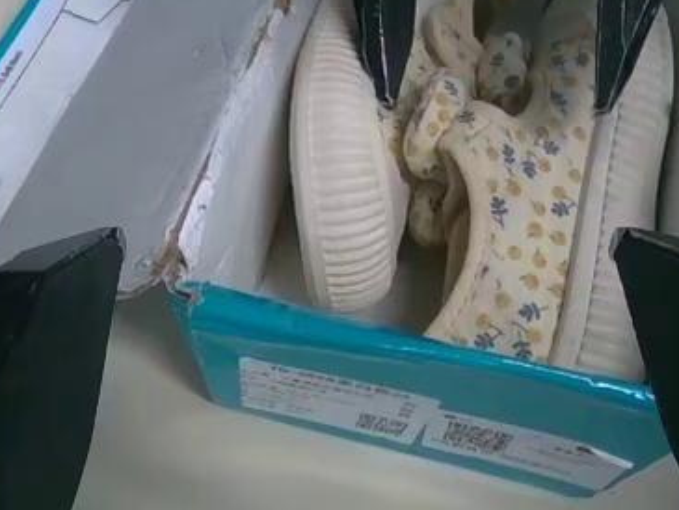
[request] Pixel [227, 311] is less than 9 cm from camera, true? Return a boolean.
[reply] false
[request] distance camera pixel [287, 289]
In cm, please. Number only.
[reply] 25.8
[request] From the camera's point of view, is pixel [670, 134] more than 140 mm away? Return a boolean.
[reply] true
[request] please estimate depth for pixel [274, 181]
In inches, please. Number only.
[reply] 9.1
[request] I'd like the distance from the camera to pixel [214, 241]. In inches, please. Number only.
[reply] 7.6
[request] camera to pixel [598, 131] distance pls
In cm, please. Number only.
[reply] 23.2
